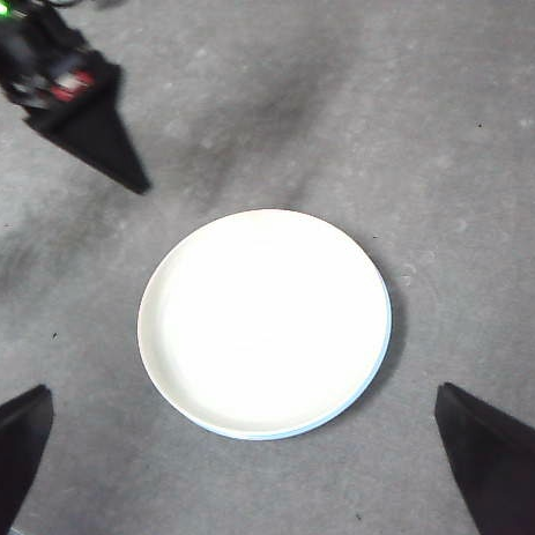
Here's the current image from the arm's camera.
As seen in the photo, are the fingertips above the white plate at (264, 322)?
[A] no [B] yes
[A] no
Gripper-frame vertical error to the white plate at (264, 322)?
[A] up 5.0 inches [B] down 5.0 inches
[B] down 5.0 inches
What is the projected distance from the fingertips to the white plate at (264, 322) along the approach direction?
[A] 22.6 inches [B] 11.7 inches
[B] 11.7 inches
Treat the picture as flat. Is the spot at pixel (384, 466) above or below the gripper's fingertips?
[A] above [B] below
[B] below
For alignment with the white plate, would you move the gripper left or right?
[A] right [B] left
[A] right
